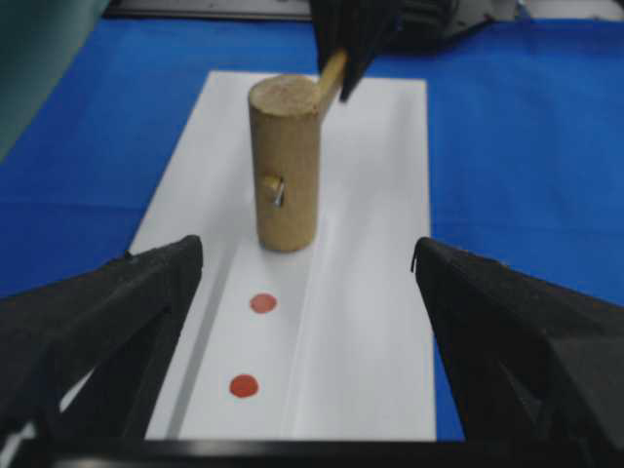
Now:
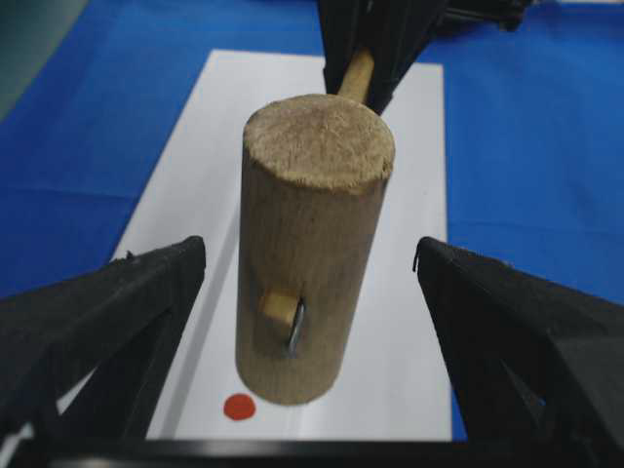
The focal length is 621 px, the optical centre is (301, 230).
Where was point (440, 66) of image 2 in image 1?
[424, 81]
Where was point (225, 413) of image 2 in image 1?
[232, 392]
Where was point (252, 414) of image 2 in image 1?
[257, 391]
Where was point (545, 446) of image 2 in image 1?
on the gripper
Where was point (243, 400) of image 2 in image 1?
[248, 379]
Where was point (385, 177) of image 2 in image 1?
moved
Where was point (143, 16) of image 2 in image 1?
[146, 40]
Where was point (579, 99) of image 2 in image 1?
[554, 108]
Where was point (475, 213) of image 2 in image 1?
[457, 213]
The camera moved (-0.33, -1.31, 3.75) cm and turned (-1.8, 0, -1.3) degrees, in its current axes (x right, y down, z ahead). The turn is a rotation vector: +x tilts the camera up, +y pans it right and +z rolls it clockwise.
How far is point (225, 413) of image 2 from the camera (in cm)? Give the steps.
Match in image 1: (232, 392)
Lens distortion: small
Without the rotation = (232, 392) rotated by (1.8, 0, 1.3) degrees = (229, 370)
Shift in y = 370 - 413 = -43 px
Pixels from centre = 370 - 230 = 140 px
Depth = (focal length · move down - pixels from centre · move ahead) / shift = (621 · (-1.31) - 140 · 3.75) / (-43) = (-813.51 - 525) / (-43) = -1338.51 / (-43) = 31.1 cm
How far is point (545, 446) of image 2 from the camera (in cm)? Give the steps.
Match in image 1: it moves with the camera, so can't triangulate
Depth ≈ 9.1 cm
